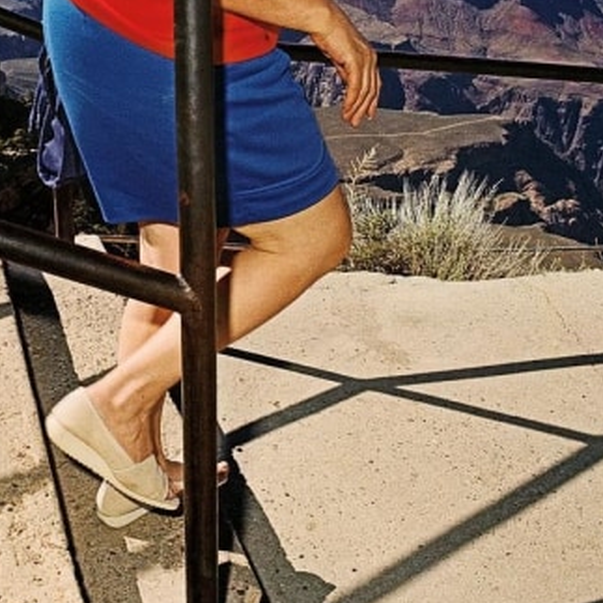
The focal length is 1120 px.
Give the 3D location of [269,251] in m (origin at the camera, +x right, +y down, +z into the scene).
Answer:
(-0.05, -0.08, 1.69)

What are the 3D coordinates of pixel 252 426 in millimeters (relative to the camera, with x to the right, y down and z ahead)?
(-100, 251, 2297)

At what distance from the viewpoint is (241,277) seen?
1714 mm

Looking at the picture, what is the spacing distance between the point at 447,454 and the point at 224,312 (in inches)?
28.2

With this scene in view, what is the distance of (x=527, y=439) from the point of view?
2.34m

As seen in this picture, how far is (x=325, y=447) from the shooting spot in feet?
7.40

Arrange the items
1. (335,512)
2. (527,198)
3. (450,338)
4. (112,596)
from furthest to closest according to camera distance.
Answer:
(527,198)
(450,338)
(335,512)
(112,596)

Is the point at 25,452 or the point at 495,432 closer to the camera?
the point at 25,452

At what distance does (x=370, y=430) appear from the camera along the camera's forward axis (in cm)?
232

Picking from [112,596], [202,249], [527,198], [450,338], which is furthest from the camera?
[527,198]

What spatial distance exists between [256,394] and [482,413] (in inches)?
18.6

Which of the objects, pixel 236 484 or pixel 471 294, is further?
pixel 471 294

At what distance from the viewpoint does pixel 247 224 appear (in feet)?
5.36

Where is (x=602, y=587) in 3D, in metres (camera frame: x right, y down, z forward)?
(0.49, 0.47, 1.97)

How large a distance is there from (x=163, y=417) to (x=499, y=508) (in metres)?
0.66

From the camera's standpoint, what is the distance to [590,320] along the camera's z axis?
2.83 m

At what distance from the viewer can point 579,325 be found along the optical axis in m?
2.80

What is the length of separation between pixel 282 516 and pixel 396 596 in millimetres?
259

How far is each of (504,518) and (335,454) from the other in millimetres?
337

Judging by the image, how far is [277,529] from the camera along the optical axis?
2.03m

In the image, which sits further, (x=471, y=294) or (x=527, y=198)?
(x=527, y=198)

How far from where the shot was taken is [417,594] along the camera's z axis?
1919mm

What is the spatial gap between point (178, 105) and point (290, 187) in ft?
1.43
